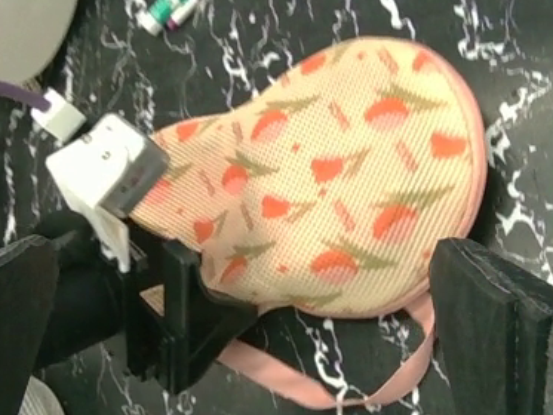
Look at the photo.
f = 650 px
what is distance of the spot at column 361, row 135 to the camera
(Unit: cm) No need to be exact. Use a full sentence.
The spot at column 361, row 135 has a depth from the camera of 40 centimetres.
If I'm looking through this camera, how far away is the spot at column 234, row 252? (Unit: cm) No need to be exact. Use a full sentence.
The spot at column 234, row 252 is at a depth of 43 centimetres.
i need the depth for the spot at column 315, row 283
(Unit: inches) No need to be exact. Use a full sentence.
The camera sees the spot at column 315, row 283 at a depth of 16 inches.
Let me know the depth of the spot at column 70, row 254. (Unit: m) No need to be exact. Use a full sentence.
From the lens, the spot at column 70, row 254 is about 0.35 metres away.
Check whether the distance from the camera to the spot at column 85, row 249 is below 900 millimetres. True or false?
True.
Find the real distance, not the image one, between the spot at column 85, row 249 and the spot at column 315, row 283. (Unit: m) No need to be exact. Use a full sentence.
The vector from the spot at column 85, row 249 to the spot at column 315, row 283 has a length of 0.14 metres.
